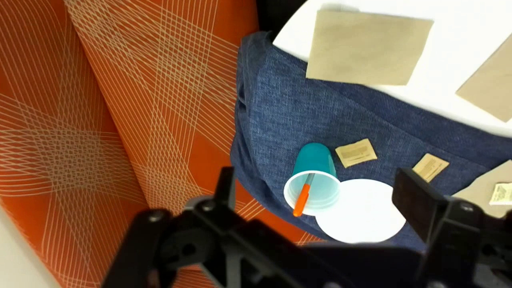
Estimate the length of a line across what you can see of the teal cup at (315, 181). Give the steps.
Real span ≈ 12.7 cm
Edge pixels: (302, 212), (329, 150)
Span in pixels = sqrt((329 - 302)^2 + (212 - 150)^2) = 68 px
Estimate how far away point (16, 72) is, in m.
0.653
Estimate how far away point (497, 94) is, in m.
0.465
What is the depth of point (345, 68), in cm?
47.3
